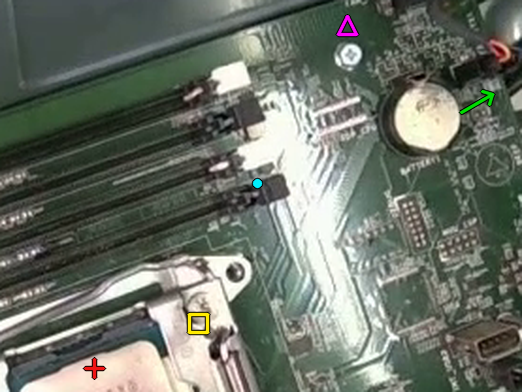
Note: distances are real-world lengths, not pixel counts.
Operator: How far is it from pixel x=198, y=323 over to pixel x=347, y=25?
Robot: 0.095 m
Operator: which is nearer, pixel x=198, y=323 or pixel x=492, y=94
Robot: pixel x=198, y=323
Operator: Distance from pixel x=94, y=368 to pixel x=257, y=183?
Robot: 0.064 m
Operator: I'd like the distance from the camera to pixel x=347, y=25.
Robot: 0.222 m
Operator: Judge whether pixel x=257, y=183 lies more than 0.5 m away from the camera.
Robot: no
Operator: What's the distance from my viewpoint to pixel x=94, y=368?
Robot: 0.189 m
